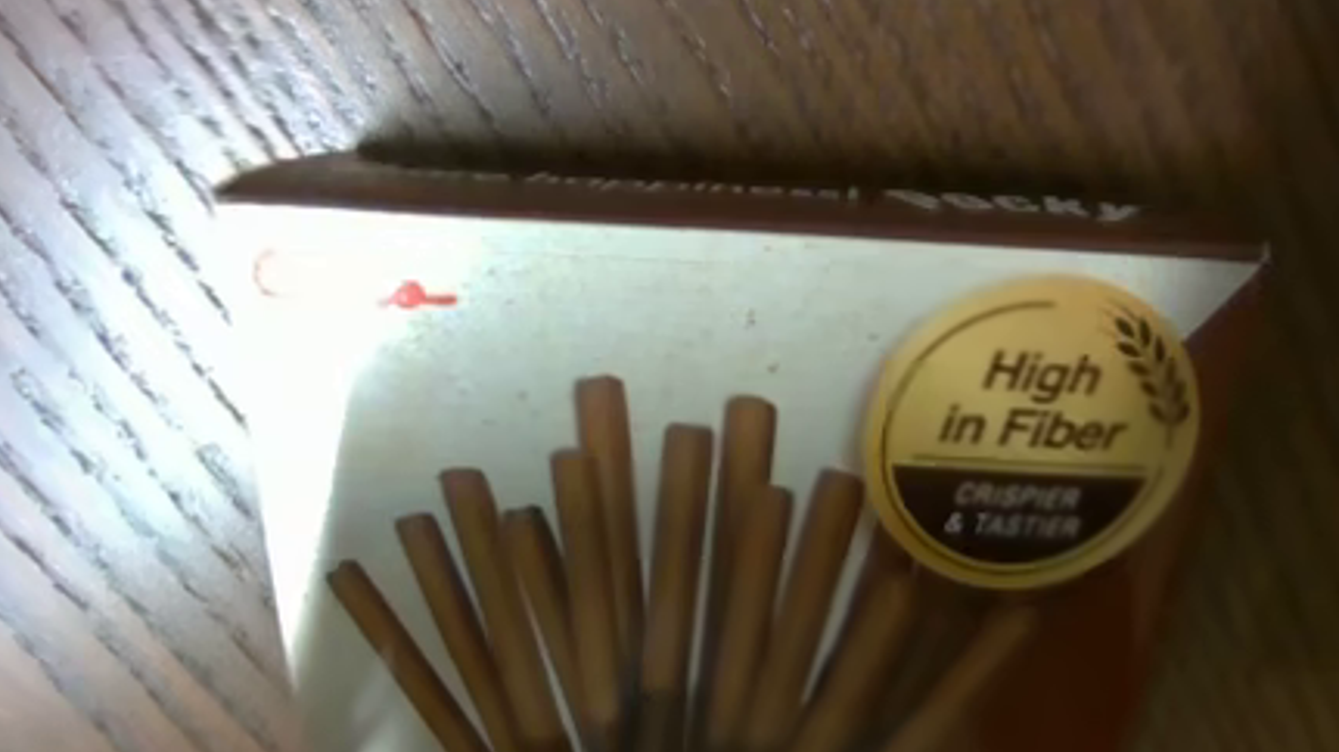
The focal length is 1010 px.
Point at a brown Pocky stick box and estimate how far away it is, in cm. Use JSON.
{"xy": [731, 455], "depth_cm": 7.7}
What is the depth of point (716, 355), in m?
0.074
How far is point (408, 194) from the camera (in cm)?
7.4
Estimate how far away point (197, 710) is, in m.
0.122
